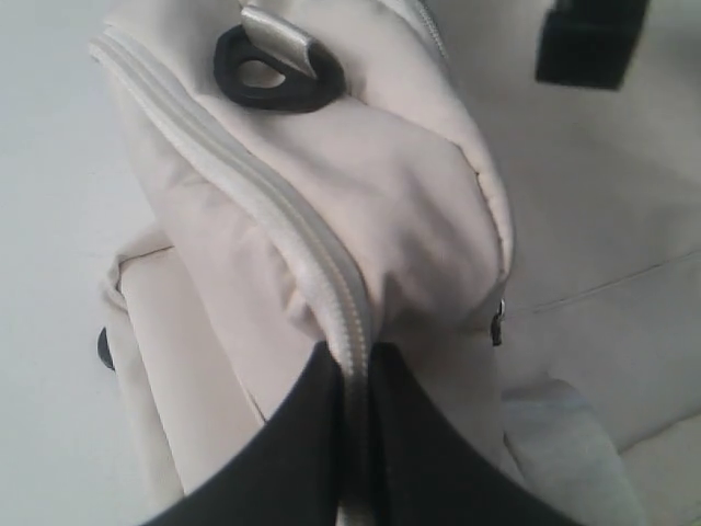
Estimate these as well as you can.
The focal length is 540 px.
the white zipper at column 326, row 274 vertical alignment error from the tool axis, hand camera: up 1.1 inches
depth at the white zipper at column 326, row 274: 4.2 inches
